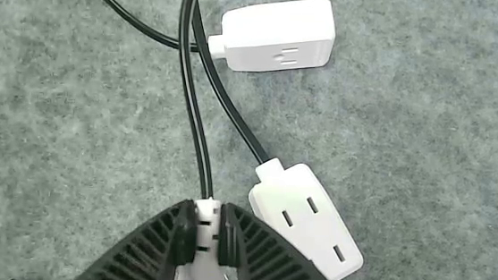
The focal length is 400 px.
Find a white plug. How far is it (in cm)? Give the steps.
Location: (289, 199)
Opposite edges: (263, 164), (341, 277)
Apparent size = √((341 − 263)² + (277 − 164)²) = 137 px
True size ≈ 5.6 cm
Distance = focal length × true size / apparent size = 400 × 5.6 / 137 = 16.4 cm
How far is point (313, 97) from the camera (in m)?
0.203
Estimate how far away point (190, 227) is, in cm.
11.7
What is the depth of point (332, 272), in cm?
16.3
